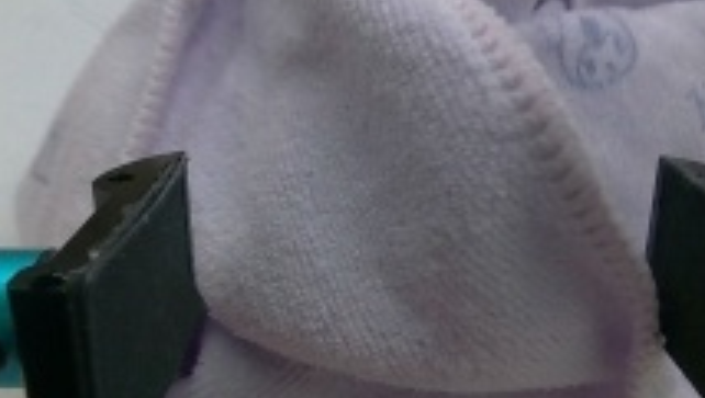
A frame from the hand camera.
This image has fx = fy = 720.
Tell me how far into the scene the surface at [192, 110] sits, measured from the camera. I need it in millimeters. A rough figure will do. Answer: approx. 127 mm
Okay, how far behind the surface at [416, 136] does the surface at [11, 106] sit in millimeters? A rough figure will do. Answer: approx. 140 mm
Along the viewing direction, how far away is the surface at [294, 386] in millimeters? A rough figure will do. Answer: approx. 107 mm
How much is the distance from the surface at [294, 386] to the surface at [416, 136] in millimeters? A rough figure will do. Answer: approx. 42 mm
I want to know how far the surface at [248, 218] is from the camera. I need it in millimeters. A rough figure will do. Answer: approx. 104 mm
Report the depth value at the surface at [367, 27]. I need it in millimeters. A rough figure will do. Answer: approx. 97 mm
